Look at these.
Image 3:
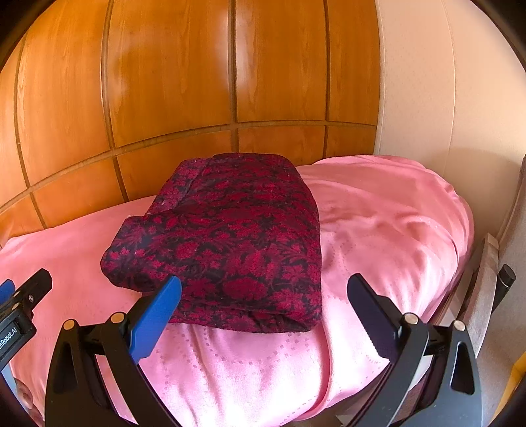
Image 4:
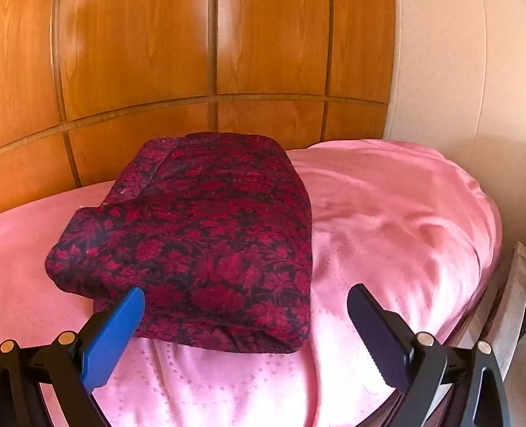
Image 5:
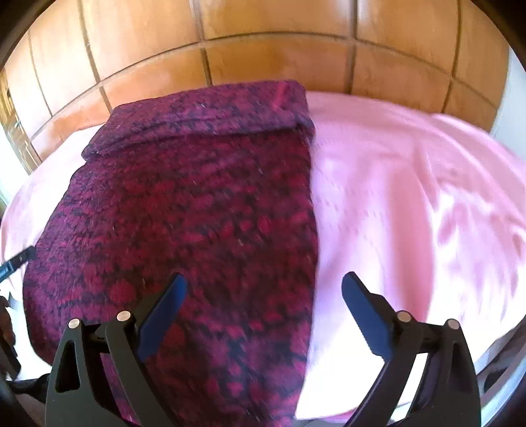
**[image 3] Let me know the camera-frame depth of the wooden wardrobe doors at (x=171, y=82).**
Estimated at 475 millimetres.

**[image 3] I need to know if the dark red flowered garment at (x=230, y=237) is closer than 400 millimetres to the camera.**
Yes.

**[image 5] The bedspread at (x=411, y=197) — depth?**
177 millimetres.

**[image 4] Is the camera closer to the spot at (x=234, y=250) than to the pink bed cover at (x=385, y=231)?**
Yes.

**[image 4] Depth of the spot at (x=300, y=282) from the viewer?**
Depth: 174 millimetres.

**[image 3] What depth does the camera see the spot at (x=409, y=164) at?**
That's 635 millimetres.

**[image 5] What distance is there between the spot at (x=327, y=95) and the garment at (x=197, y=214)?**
Approximately 421 millimetres.

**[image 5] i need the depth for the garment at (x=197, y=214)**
Depth: 165 millimetres.

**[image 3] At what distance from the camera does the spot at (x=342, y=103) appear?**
772 millimetres.

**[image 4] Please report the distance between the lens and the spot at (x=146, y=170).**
The camera is 234 millimetres from the spot at (x=146, y=170).

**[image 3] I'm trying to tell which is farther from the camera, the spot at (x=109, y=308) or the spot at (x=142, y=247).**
Farther: the spot at (x=109, y=308)

